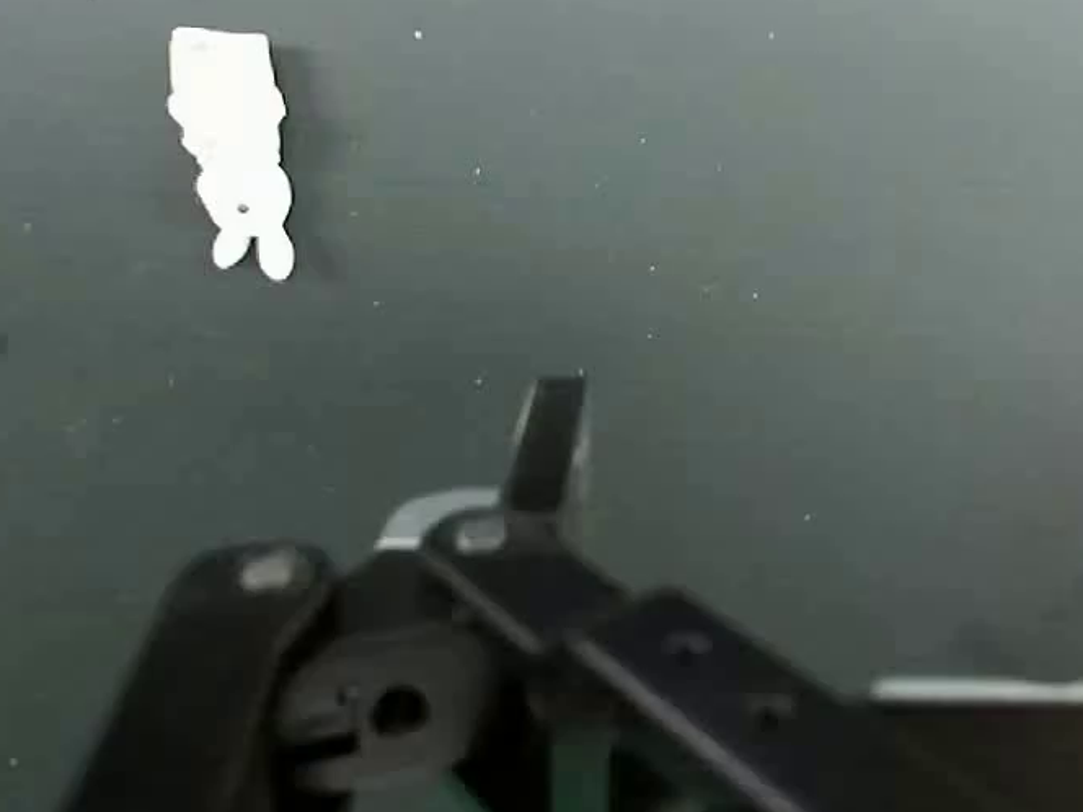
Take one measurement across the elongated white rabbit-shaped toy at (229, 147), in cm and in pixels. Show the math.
Real span ≈ 9.4 cm
Endpoints: (220, 32), (239, 263)
Apparent span = √((239 − 220)² + (263 − 32)²) = 232 px
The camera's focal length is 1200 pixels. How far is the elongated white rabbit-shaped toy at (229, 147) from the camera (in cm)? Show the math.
Depth = focal length × real span ÷ apparent span = 1200 × 9.4 ÷ 232 = 48.6 cm
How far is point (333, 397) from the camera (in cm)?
52.1
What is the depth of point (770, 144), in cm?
51.8
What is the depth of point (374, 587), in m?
0.116
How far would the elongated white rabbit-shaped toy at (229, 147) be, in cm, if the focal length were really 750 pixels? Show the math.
Depth = focal length × real span ÷ apparent span = 750 × 9.4 ÷ 232 = 30.4 cm
